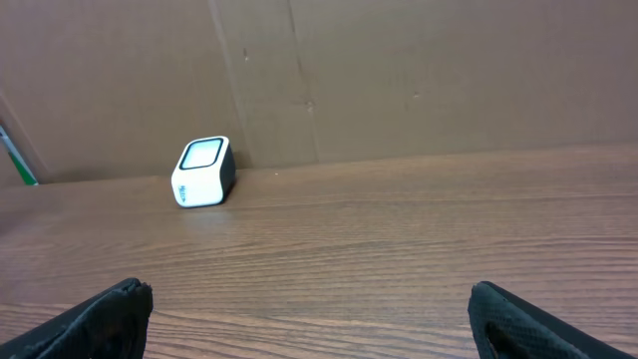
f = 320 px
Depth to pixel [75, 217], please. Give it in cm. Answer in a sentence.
It's about 62.5 cm away.
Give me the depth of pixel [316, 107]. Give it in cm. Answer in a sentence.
It's roughly 60.9 cm from the lens.
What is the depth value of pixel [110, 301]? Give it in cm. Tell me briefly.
Roughly 7.8 cm.
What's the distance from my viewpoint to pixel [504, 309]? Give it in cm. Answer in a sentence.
That's 7.7 cm.
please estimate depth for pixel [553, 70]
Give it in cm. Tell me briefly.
Somewhere near 49.9 cm.
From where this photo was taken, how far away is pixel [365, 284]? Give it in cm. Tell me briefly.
34.1 cm, roughly.
